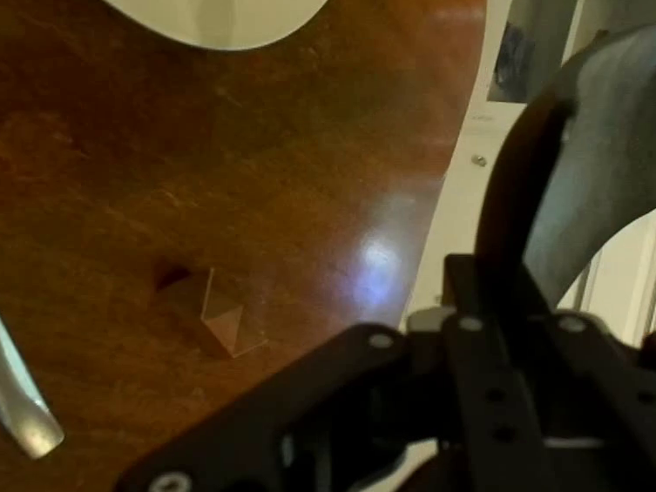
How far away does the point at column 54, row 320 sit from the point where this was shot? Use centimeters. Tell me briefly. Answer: The point at column 54, row 320 lies at roughly 27.1 cm from the camera.
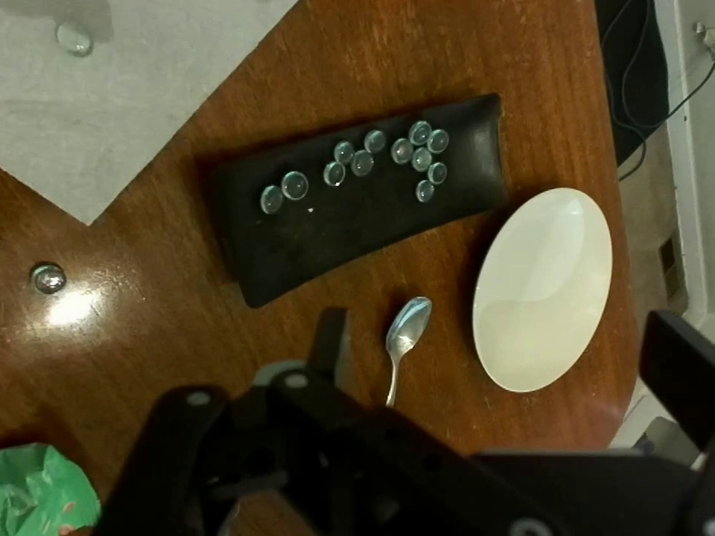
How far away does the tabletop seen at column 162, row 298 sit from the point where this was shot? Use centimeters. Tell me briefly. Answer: The tabletop seen at column 162, row 298 lies at roughly 37.8 cm from the camera.
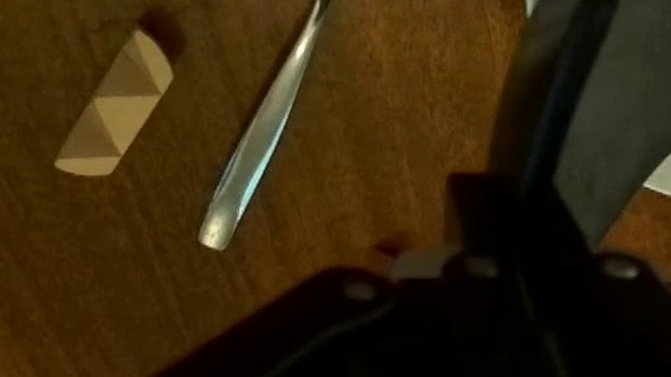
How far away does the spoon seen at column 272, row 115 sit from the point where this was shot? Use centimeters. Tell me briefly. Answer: The spoon seen at column 272, row 115 lies at roughly 38.8 cm from the camera.
